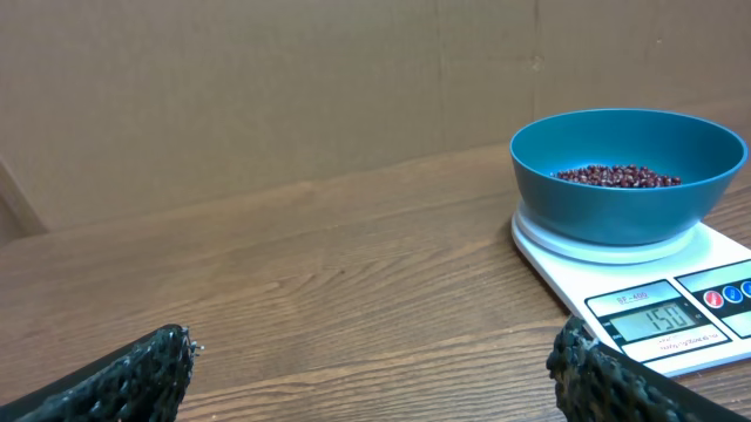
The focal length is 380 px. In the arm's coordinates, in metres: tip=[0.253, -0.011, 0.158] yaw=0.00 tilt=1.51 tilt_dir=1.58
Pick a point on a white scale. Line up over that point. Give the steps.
White scale: at (658, 294)
Where the gripper would land: below the picture
Offset right in the picture ≈ 0.187 m
Offset up in the picture ≈ 0.147 m
Picture right, in the arm's axes = (cos(yaw), sin(yaw)) = (cos(0.00), sin(0.00)) = (1.000, 0.000)
Picture up, in the arm's axes = (-sin(yaw), cos(yaw)) = (0.000, 1.000)
Move = offset right * picture right + offset up * picture up = 0.187 * (1.000, 0.000) + 0.147 * (0.000, 1.000) = (0.187, 0.147) m
New position = tip + move = (0.253, -0.011) + (0.187, 0.147) = (0.440, 0.136) m
Distance to move = sqrt(0.187^2 + 0.147^2) = 0.238 m
Lined up before the move (within 0.02 m)? 0.238 >= 0.02, so no
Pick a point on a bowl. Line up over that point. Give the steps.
Bowl: at (674, 142)
Where the gripper would land: below the picture
Offset right in the picture ≈ 0.262 m
Offset up in the picture ≈ 0.268 m
Picture right, in the arm's axes = (cos(yaw), sin(yaw)) = (cos(0.00), sin(0.00)) = (1.000, 0.000)
Picture up, in the arm's axes = (-sin(yaw), cos(yaw)) = (0.000, 1.000)
Move = offset right * picture right + offset up * picture up = 0.262 * (1.000, 0.000) + 0.268 * (0.000, 1.000) = (0.262, 0.268) m
New position = tip + move = (0.253, -0.011) + (0.262, 0.268) = (0.515, 0.257) m
Distance to move = sqrt(0.262^2 + 0.268^2) = 0.375 m
Lined up before the move (within 0.02 m)? 0.375 >= 0.02, so no
